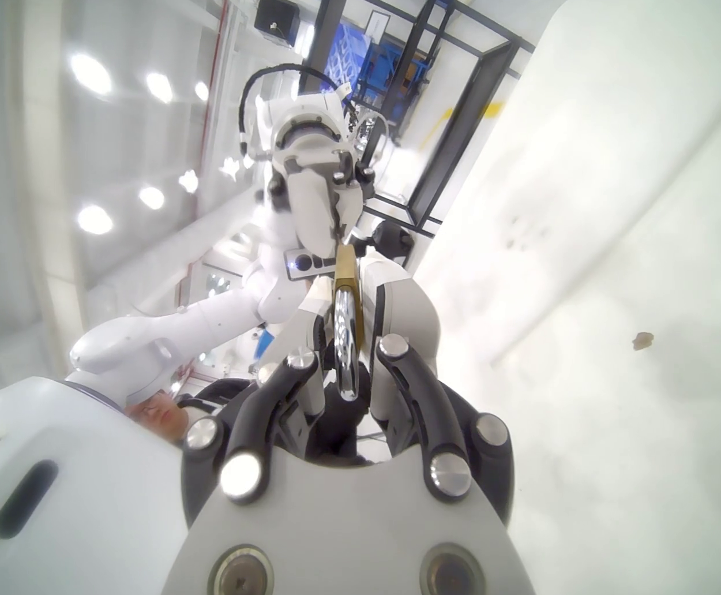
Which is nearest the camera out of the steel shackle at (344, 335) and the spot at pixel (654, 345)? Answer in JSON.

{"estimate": "steel shackle at (344, 335)"}

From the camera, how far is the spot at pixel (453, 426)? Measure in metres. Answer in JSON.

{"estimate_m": 0.068}

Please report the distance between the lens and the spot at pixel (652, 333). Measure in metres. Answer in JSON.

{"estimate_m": 0.177}

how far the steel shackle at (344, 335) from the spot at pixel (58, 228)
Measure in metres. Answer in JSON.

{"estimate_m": 4.947}

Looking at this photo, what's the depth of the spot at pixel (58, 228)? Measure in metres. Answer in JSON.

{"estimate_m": 3.171}

